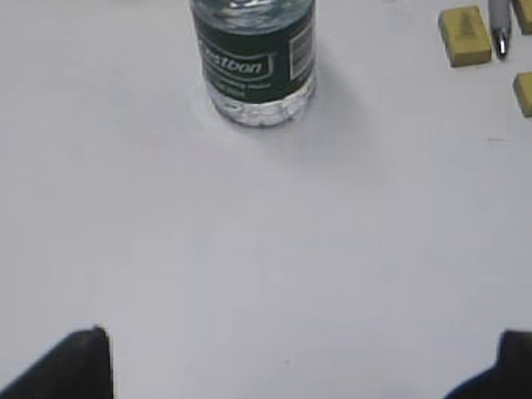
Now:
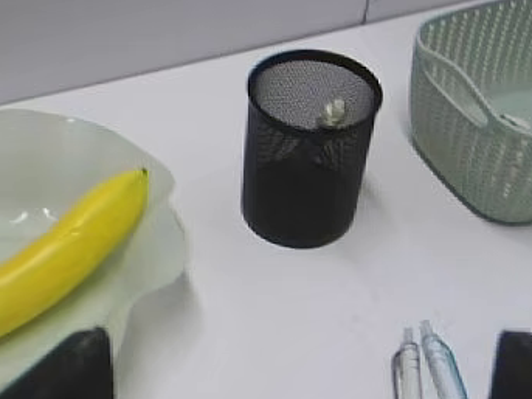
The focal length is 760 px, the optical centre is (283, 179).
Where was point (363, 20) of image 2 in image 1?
out of view
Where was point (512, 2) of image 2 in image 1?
out of view
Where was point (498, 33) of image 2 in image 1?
out of view
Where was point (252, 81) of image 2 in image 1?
out of view
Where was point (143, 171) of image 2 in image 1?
out of view
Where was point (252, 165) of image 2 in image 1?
out of view
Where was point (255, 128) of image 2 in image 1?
out of view
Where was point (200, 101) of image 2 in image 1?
out of view
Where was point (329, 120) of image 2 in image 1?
out of view
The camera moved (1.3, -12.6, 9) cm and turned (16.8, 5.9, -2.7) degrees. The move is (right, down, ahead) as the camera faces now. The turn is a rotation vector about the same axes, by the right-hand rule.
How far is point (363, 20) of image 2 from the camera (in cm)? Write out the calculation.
Match in image 1: out of view, so can't triangulate
Depth by eye ≈ 69.3 cm
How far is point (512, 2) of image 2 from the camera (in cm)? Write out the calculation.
Match in image 1: out of view, so can't triangulate
Depth by eye ≈ 57.0 cm
